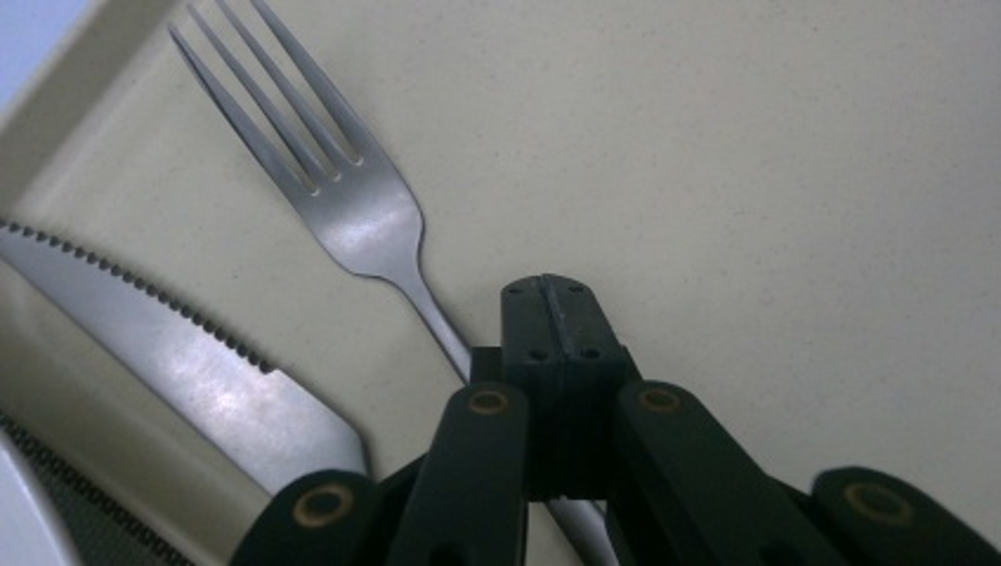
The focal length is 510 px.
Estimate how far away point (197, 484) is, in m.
0.112
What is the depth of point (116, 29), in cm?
11.7
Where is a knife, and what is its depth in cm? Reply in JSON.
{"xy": [279, 432], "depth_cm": 11.1}
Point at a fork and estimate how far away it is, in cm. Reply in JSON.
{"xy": [348, 194], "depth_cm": 11.8}
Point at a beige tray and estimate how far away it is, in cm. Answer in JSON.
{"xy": [721, 159], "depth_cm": 11.9}
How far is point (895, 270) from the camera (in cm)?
11.5
